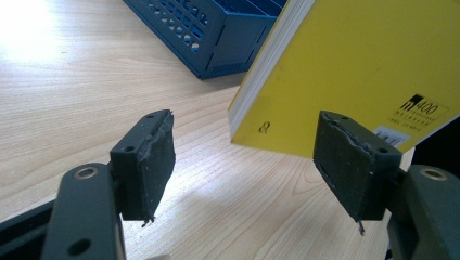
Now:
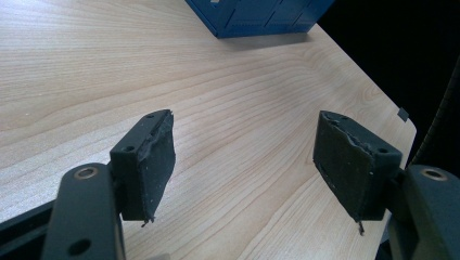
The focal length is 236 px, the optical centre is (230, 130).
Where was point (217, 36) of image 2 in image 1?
[200, 77]
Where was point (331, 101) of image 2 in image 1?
hidden
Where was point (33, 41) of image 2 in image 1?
[24, 104]
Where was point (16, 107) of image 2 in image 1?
[3, 167]
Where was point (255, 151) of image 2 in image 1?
[239, 186]
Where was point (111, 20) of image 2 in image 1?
[98, 75]
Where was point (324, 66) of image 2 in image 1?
hidden
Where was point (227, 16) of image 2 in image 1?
[206, 60]
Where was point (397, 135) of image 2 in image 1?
hidden
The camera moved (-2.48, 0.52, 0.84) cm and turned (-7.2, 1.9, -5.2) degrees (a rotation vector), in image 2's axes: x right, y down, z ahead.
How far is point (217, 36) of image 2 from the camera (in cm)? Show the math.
Same point in image 1: (200, 77)
Lens distortion: small
With the camera's turn undone = (200, 77) rotated by (7.2, -1.9, 5.2) degrees = (197, 41)
Shift in x = 197 - 217 = -20 px
Pixels from centre = 197 - 230 = -33 px
Depth = (focal length * move right - pixels from centre * move ahead) / shift = (236 * (-2.48) - (-33) * 0.84) / (-20) = (-585.28 - (-27.72)) / (-20) = -557.56 / (-20) = 27.9 cm
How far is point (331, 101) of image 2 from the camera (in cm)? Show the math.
Same point in image 1: hidden, so can't triangulate
Estimated depth ~ 33.7 cm
